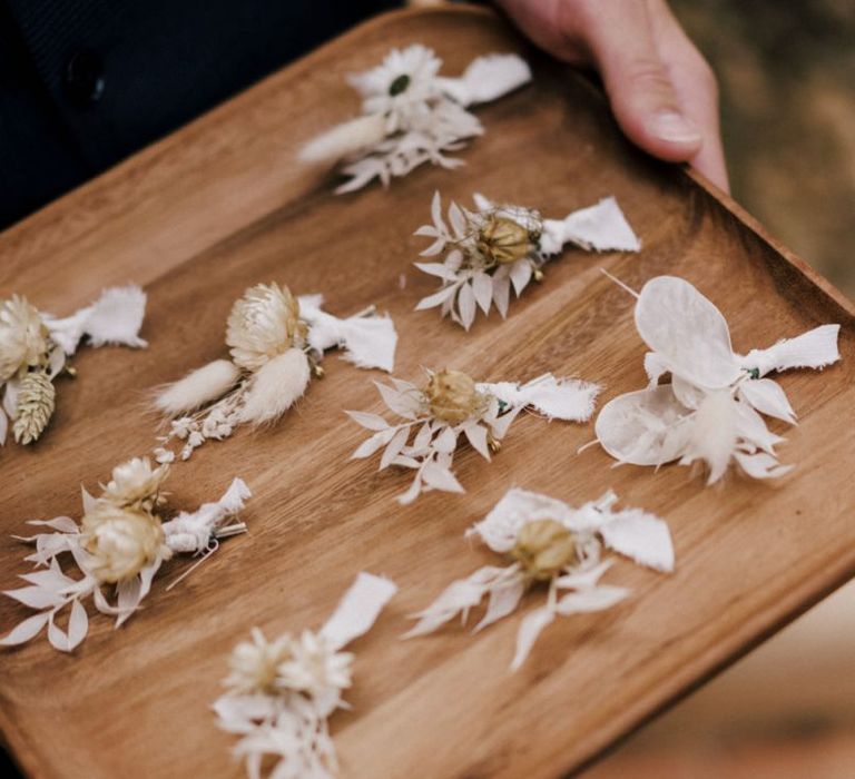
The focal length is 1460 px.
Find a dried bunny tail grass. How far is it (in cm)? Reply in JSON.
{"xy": [197, 387], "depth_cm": 49.4}
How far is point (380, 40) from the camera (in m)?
0.588
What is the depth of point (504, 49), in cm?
58.1
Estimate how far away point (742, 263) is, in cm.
50.0
